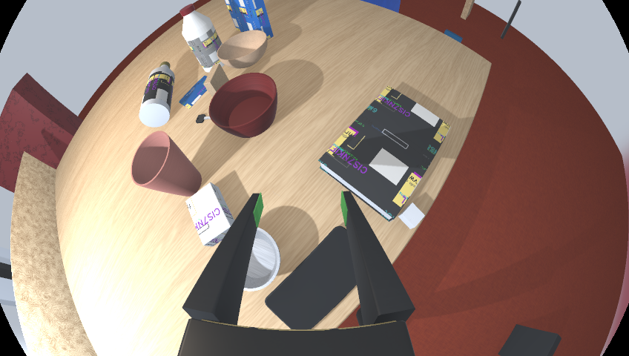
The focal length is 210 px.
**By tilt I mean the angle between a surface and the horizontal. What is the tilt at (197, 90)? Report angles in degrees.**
roughly 0°

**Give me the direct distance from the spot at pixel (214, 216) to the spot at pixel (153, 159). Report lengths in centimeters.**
roughly 13 centimetres

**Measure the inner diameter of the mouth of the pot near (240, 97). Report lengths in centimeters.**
roughly 11 centimetres

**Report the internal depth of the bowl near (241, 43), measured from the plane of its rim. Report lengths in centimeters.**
roughly 5 centimetres

